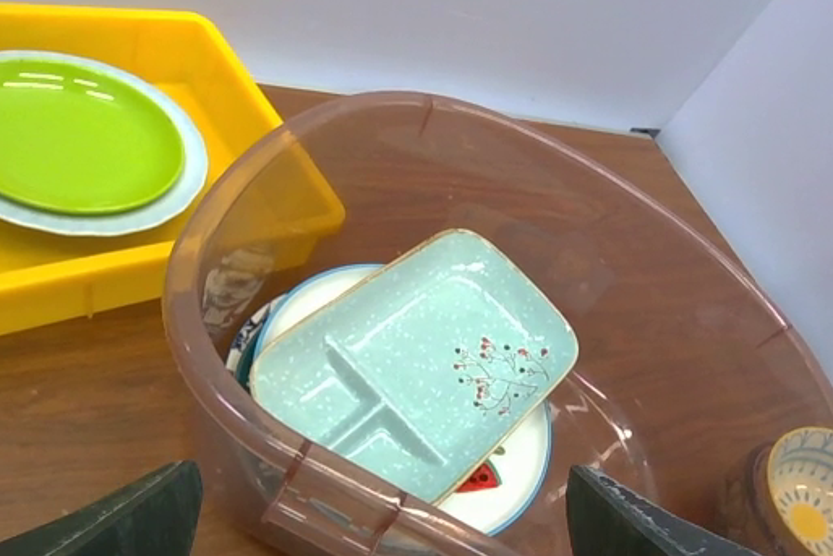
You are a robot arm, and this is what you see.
The distance separating the lime plate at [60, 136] from the fingertips is 41.4 centimeters.
The gap from the gripper tips to the yellow tray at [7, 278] is around 29.0 centimeters.
